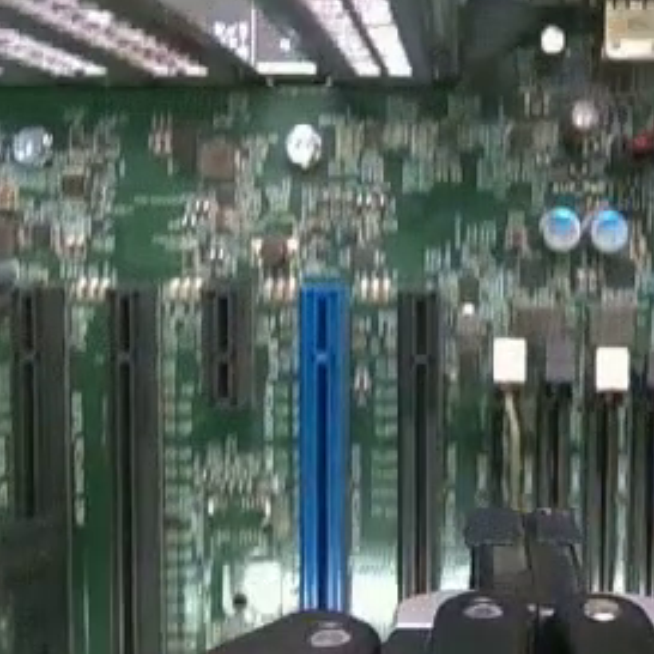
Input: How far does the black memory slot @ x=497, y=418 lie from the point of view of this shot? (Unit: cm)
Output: 20.6 cm.
